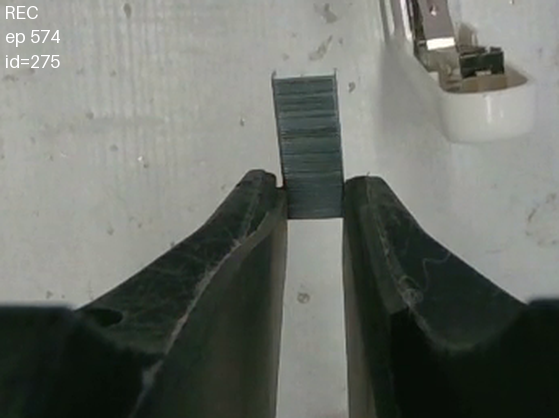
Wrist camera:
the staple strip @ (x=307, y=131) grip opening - 1.2 centimeters
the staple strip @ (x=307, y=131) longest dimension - 3.0 centimeters
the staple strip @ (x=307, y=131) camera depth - 14.0 centimeters
